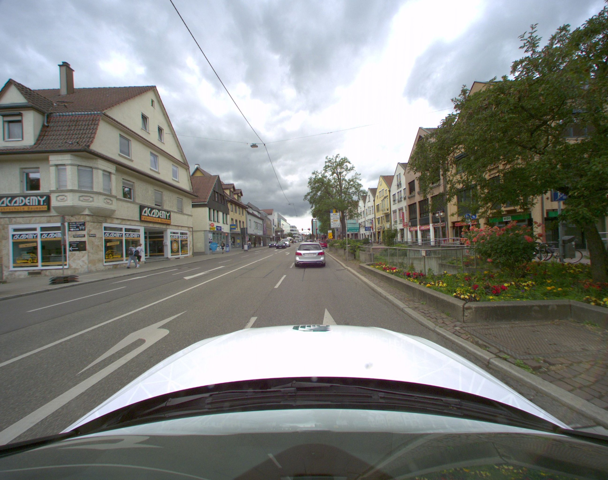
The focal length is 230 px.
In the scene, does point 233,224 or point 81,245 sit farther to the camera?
point 233,224

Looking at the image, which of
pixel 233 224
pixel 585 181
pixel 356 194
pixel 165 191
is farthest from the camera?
pixel 356 194

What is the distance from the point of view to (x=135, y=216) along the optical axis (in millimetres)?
17560

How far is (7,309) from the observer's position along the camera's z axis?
245 inches

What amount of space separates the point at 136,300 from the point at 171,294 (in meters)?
0.83

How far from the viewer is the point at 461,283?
19.4ft

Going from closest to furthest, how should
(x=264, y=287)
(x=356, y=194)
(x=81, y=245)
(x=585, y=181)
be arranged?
(x=585, y=181) → (x=264, y=287) → (x=81, y=245) → (x=356, y=194)

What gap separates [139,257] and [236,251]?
22765mm

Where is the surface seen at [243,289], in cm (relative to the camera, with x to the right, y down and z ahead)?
(-208, 161, 726)

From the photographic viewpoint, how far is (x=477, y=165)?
170 inches

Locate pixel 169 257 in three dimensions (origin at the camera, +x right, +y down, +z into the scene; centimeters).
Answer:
(-1322, 181, 2170)

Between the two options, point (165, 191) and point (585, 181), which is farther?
point (165, 191)

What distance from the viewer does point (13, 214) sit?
13728mm

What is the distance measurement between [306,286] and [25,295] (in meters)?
9.97

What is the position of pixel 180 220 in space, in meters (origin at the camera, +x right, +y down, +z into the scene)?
(-13.37, -1.83, 23.74)

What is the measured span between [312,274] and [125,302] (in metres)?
6.67

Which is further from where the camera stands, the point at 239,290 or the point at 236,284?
the point at 236,284

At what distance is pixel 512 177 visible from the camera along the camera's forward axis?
217 inches

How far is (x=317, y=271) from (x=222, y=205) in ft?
94.1

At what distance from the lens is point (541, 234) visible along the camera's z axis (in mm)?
6224

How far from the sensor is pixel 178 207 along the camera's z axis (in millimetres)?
23781

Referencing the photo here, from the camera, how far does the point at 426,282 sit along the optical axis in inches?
244

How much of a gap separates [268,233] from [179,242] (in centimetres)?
5215
